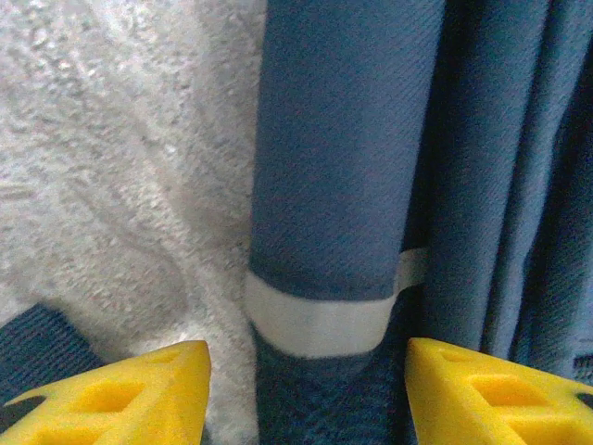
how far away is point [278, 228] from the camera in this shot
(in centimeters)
Somewhere near 7.5 cm.
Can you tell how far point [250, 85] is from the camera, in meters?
0.096 m or so.
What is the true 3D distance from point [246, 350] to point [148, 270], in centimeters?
roughly 4.1 cm
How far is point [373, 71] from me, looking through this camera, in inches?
Its depth is about 2.6 in.
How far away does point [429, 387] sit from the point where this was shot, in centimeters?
Maybe 7.6 cm.
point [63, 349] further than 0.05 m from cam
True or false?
True.
